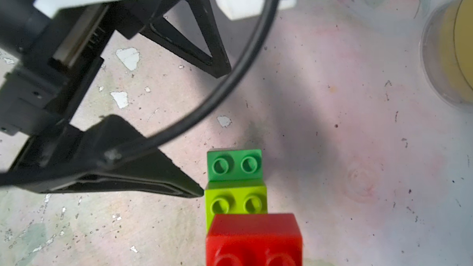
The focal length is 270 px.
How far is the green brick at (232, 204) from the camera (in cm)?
12.6
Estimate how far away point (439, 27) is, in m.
0.23
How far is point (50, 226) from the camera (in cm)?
24.1
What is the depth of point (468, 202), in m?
0.27
